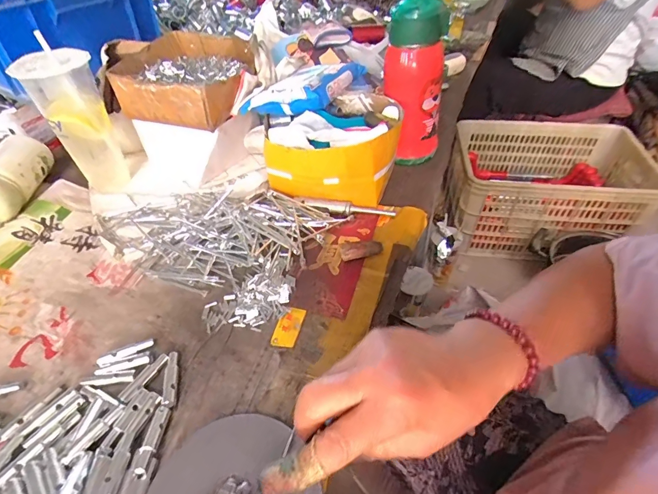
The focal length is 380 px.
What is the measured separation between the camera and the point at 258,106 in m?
0.491

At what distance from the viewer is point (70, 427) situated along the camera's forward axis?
319mm

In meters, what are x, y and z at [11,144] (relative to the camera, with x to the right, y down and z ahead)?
(-0.462, -0.149, 0.552)

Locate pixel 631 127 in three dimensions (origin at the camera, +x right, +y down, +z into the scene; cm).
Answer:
(104.9, -41.3, 131.4)

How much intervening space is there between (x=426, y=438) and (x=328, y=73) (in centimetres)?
45.7

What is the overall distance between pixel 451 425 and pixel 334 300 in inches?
7.24

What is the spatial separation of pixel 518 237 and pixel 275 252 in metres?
0.936

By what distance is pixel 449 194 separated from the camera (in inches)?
49.03

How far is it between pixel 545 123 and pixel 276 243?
1181mm

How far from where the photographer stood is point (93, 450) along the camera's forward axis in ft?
0.989

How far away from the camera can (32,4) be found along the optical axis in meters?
0.537

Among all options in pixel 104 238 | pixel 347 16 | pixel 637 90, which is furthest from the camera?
pixel 637 90

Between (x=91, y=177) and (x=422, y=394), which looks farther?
(x=91, y=177)

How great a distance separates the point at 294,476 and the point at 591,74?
1.552m

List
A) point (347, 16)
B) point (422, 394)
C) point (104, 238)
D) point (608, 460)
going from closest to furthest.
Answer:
1. point (422, 394)
2. point (608, 460)
3. point (104, 238)
4. point (347, 16)

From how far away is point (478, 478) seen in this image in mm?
432

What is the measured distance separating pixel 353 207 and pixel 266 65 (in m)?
0.244

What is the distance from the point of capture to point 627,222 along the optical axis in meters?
1.053

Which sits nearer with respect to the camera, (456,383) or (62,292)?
(456,383)

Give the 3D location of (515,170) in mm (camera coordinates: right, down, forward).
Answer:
(663, -270, 1346)

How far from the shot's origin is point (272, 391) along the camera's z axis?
337mm

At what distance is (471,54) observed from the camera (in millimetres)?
872

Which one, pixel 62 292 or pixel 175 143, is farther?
pixel 175 143
